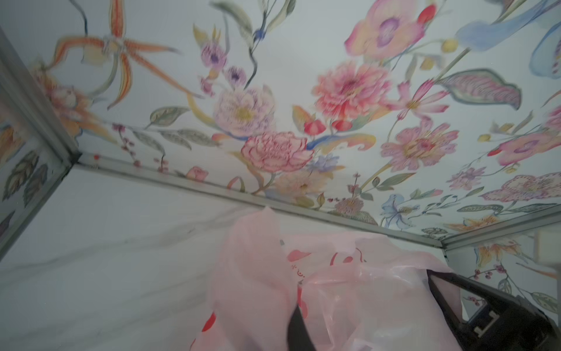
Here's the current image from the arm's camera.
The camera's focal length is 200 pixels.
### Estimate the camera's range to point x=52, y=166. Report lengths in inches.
I'd estimate 16.6in.

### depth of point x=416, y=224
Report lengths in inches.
About 27.3in from the camera.

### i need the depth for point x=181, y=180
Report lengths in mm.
Roughly 507mm.

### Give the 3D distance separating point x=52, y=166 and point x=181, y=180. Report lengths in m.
That's roughly 0.253m.

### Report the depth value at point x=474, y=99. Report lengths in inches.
The depth is 12.8in.

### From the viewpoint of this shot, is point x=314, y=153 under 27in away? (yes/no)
yes

